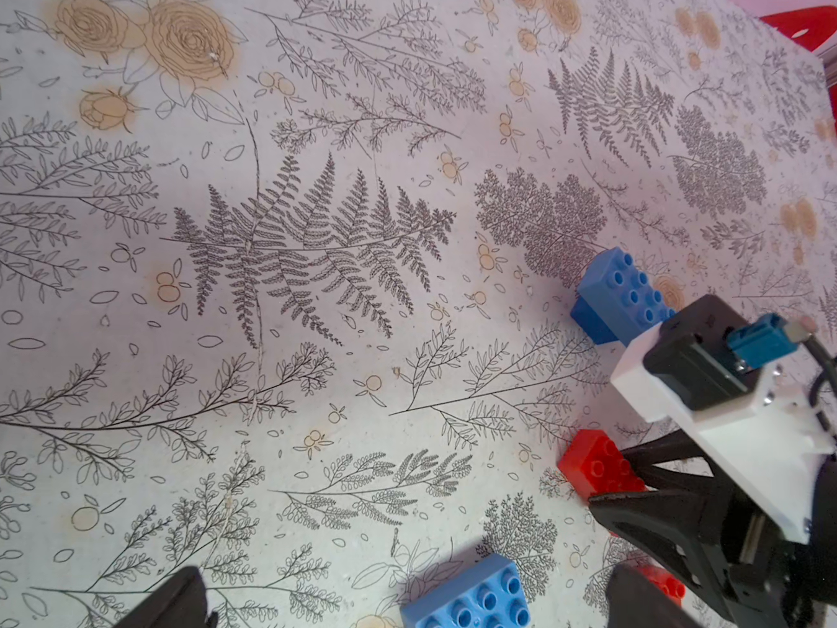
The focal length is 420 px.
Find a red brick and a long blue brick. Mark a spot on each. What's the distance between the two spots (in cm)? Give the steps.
Red brick: at (598, 463), depth ≈ 25.7 cm
Long blue brick: at (468, 619), depth ≈ 20.6 cm
Offset in the image plane ≈ 10.5 cm
Depth offset = 25.7 − 20.6 = 5.1 cm
Straight-line distance = √(offset in the image plane² + depth offset²) = √(10.5² + 5.1²) = 11.7 cm
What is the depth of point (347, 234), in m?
0.23
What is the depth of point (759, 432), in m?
0.16
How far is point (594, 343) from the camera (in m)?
0.30
